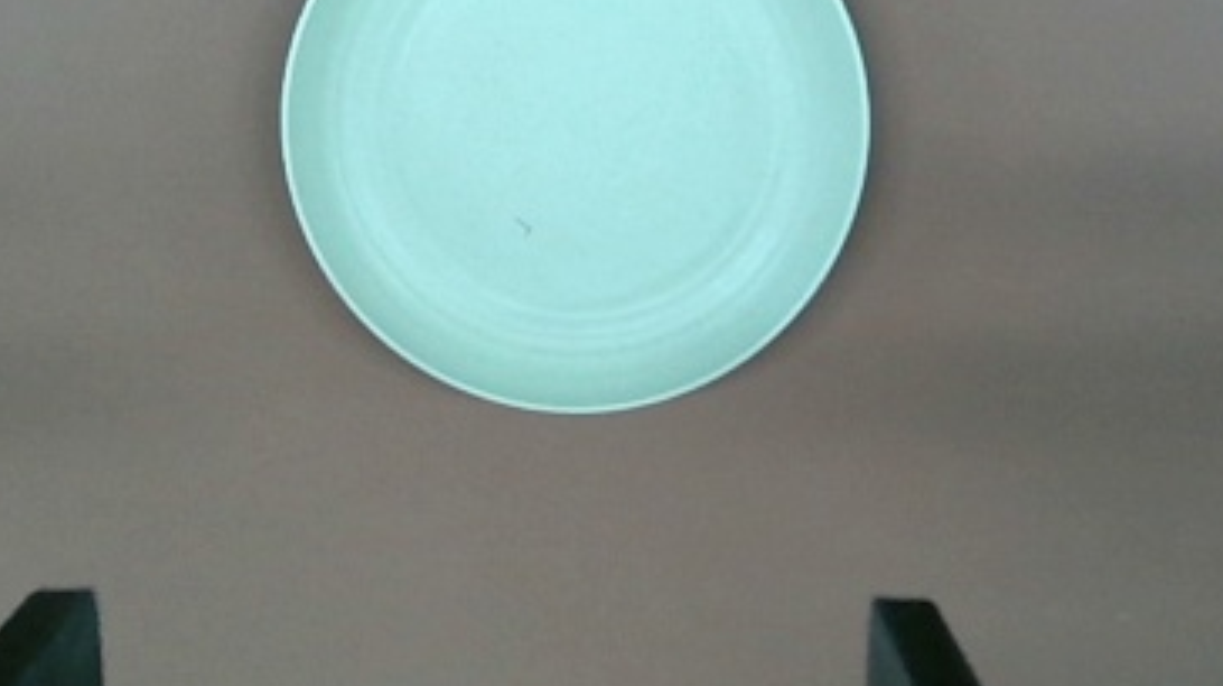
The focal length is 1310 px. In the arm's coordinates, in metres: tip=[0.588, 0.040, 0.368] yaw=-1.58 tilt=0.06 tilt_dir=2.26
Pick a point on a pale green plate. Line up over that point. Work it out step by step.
Pale green plate: at (579, 122)
Going straight down, the gripper lands at: (589, 162)
Gap right in the picture ≈ -0.003 m
Gap up in the picture ≈ 0.016 m
Picture right, in the arm's axes = (cos(yaw), sin(yaw)) = (cos(-1.58), sin(-1.58)) = (-0.009, -1.000)
Picture up, in the arm's axes = (-sin(yaw), cos(yaw)) = (1.000, -0.009)
Move = gap right · picture right + gap up · picture up = -0.003 · (-0.009, -1.000) + 0.016 · (1.000, -0.009) = (0.016, 0.003) m
Goal = tip + move = (0.588, 0.040) + (0.016, 0.003) = (0.604, 0.043) m
Length of the move = √(0.016² + 0.003²) = 0.016 m
Lined up before moving (within 0.02 m)? 0.016 < 0.02, so yes
